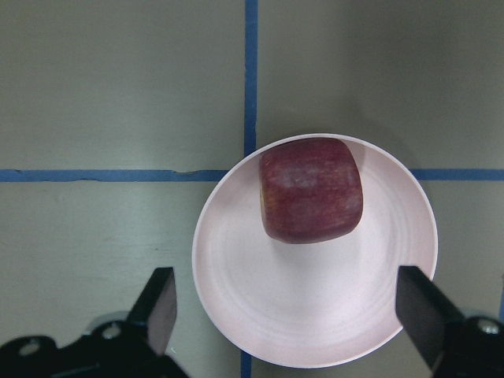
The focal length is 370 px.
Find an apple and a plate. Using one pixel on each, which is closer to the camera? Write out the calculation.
Apple: pixel (312, 201), depth ~ 22.7 cm
Plate: pixel (296, 305), depth ~ 32.5 cm
Compare the depths: 22.7 < 32.5
Answer: apple
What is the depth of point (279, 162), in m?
0.239
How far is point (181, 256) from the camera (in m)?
0.317
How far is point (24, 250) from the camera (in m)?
0.311
